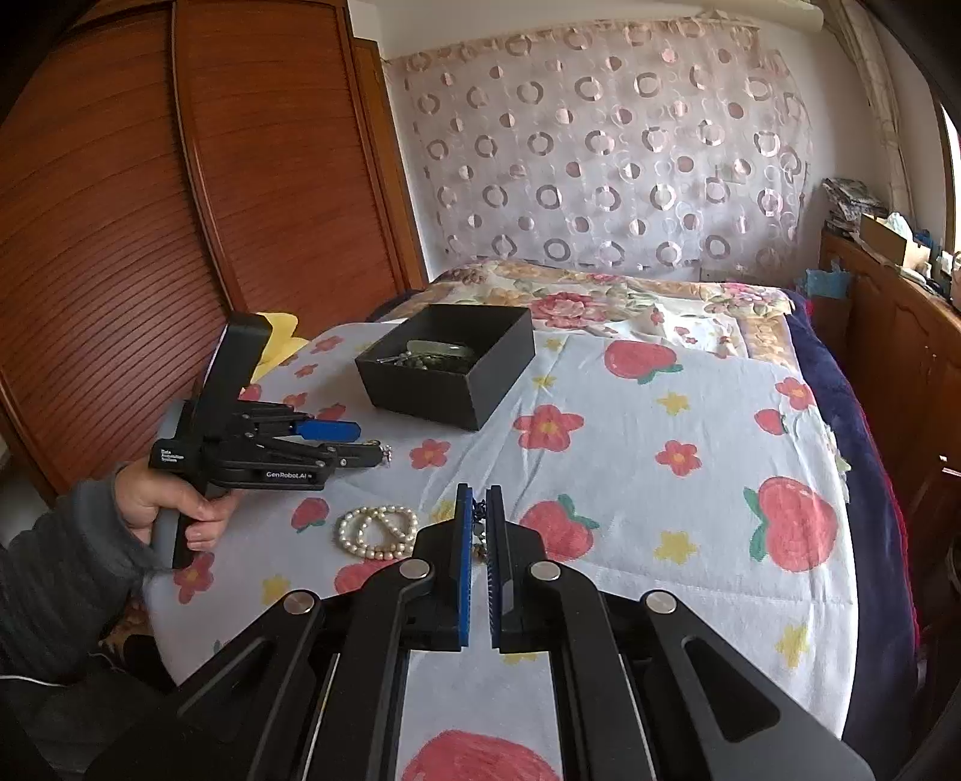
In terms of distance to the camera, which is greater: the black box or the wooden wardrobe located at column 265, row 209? Looks like the wooden wardrobe.
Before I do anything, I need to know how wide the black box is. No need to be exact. That'd be about 158 millimeters.
